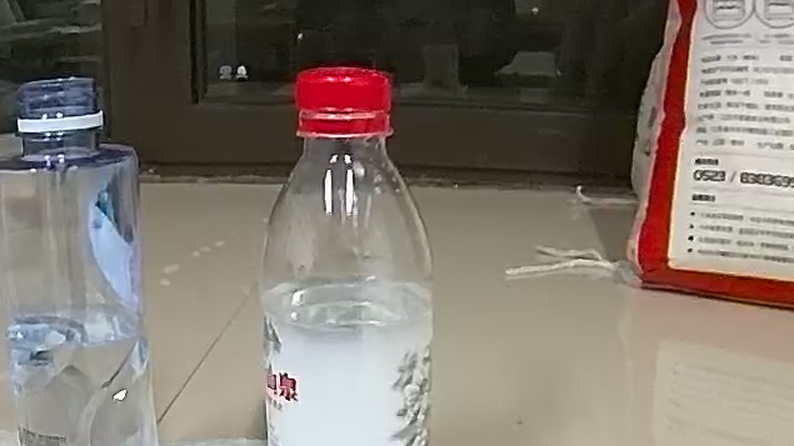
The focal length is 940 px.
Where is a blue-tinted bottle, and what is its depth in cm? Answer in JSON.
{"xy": [63, 201], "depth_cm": 30.0}
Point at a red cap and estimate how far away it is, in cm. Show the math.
Position in the image: (334, 100)
Edge pixels: (296, 102), (390, 102)
Apparent size = 390 − 296 = 94 px
True size ≈ 3.1 cm
Depth = focal length × true size ÷ apparent size = 940 × 3.1 ÷ 94 = 31.0 cm
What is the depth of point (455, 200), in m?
0.94
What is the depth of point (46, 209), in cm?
30.0
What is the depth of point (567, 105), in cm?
97.8
